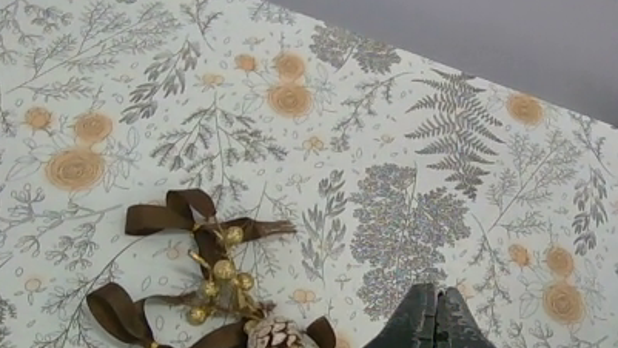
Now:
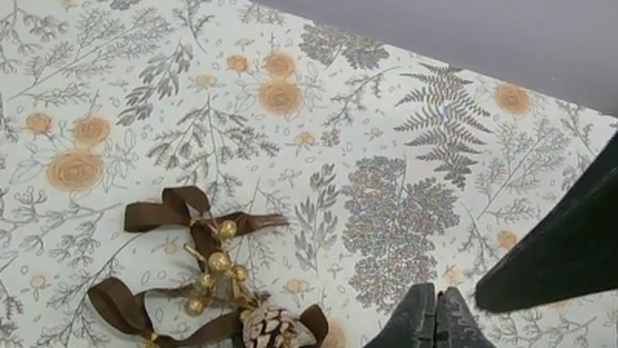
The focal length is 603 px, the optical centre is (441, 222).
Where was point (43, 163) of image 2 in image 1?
[42, 160]
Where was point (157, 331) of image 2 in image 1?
[158, 341]
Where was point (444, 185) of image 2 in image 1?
[455, 195]
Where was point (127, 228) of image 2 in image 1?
[128, 231]
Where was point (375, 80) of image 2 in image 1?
[386, 85]
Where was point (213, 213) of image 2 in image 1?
[218, 218]
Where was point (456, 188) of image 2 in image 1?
[468, 199]
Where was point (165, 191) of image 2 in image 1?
[169, 193]
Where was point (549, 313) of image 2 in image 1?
[560, 331]
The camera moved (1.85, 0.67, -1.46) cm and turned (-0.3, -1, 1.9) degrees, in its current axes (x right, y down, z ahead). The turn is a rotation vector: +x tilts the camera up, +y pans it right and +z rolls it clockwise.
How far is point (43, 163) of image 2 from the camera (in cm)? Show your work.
In image 1: (42, 160)
Lens distortion: small
Without the rotation = (42, 160) rotated by (0.3, 1, -1.9) degrees = (55, 170)
Shift in x = 55 - 43 = 12 px
Pixels from centre = 55 - 441 = -386 px
Depth = (focal length * move right - pixels from centre * move ahead) / shift = (603 * 1.85 - (-386) * (-1.46)) / 12 = (1115.55 - 563.56) / 12 = 551.99 / 12 = 46.0 cm
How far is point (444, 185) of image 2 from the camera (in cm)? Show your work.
In image 1: (455, 195)
Lens distortion: small
Without the rotation = (455, 195) rotated by (0.3, 1, -1.9) degrees = (465, 191)
Shift in x = 465 - 444 = 21 px
Pixels from centre = 465 - 441 = 24 px
Depth = (focal length * move right - pixels from centre * move ahead) / shift = (603 * 1.85 - 24 * (-1.46)) / 21 = (1115.55 - (-35.04)) / 21 = 1150.59 / 21 = 54.8 cm
